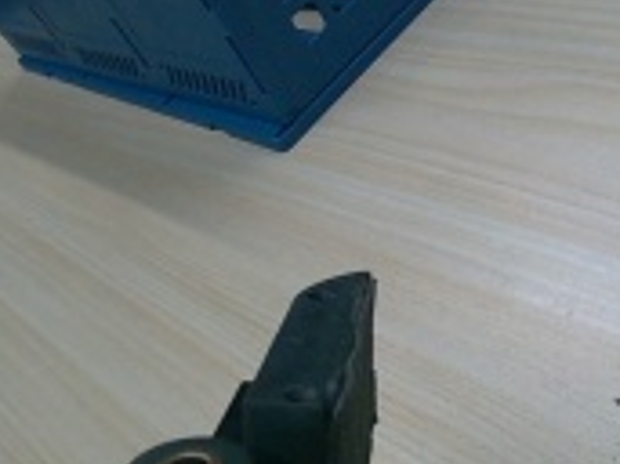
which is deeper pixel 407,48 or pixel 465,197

Pixel 407,48.

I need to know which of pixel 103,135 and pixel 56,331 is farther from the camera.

Pixel 103,135.

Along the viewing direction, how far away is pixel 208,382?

0.234m.

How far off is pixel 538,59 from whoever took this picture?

0.264m.

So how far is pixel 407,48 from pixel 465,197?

0.093m.

